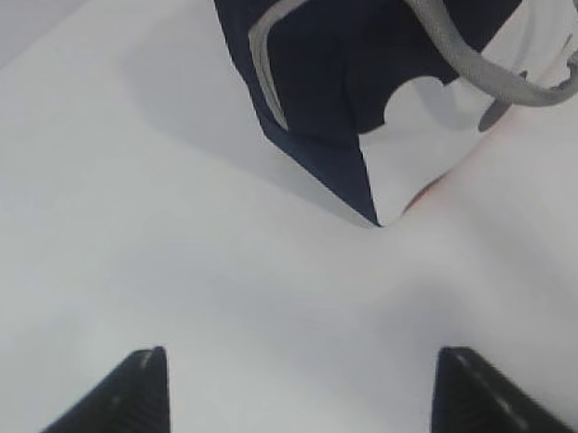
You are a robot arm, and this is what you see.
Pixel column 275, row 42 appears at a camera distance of 34.9cm.
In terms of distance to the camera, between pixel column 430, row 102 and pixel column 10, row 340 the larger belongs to pixel column 10, row 340.
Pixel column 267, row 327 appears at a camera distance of 48.2cm.
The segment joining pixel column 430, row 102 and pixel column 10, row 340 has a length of 38.6cm.
